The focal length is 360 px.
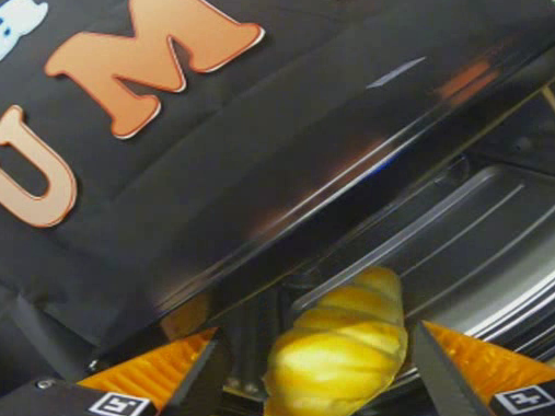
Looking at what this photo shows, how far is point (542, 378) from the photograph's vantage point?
2.98 inches

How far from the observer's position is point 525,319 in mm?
165

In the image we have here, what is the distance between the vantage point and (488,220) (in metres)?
0.219

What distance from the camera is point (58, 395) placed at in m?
0.073

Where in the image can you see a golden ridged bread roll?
(335, 355)

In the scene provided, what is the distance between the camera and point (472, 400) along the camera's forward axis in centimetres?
7.5

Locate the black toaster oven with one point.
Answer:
[377,130]

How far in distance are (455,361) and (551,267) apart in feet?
0.400

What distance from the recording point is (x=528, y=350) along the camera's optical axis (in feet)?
0.550

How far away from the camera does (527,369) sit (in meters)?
0.083

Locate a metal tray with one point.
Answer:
(486, 240)

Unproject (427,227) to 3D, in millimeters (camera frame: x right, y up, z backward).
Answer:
(119, -18, -268)

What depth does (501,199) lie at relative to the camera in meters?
0.223

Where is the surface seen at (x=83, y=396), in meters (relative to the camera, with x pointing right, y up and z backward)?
(-0.057, -0.059, -0.076)
